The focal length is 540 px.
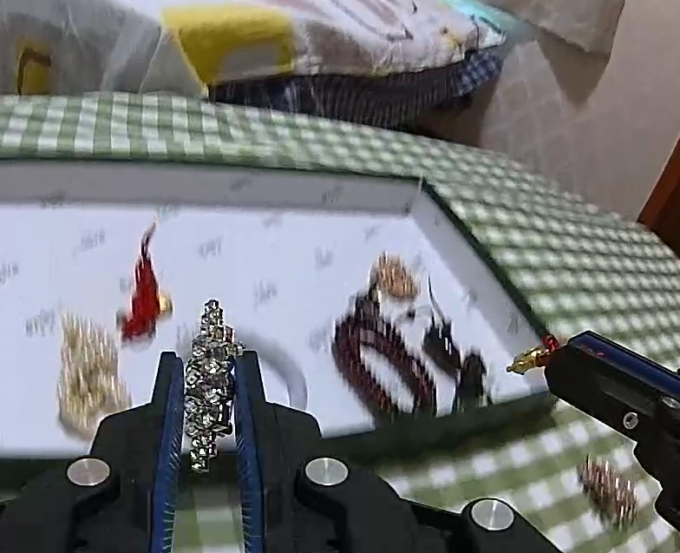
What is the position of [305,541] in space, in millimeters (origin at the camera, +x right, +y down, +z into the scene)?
(-3, 39, 72)

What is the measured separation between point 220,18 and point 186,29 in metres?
0.06

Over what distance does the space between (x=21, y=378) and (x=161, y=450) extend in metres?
0.17

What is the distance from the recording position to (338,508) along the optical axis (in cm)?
7.6

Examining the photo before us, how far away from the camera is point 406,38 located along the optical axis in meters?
1.07

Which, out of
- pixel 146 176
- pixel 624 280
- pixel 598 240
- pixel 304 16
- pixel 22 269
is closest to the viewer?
pixel 22 269

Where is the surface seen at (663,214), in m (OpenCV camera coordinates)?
(1.097, -0.174, 1.542)

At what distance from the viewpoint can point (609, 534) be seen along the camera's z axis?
25.2 centimetres

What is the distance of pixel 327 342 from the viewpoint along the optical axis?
0.971ft

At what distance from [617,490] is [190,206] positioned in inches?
12.96

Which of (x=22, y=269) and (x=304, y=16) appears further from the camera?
(x=304, y=16)

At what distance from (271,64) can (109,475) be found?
2.113 feet

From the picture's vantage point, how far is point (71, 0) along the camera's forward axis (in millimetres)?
516

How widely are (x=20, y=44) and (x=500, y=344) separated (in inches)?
26.63

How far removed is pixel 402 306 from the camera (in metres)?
0.34

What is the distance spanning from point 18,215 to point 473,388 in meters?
0.29

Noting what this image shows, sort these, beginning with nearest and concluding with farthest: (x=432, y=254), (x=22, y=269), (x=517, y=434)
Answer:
(x=22, y=269)
(x=517, y=434)
(x=432, y=254)

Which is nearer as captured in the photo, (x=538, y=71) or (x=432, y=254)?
(x=432, y=254)

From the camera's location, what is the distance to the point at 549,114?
1658mm

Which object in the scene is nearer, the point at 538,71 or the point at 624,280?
the point at 624,280

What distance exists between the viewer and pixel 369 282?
0.35m

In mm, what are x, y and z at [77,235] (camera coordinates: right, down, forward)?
(-155, -23, 290)

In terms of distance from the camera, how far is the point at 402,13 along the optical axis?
1.19 meters
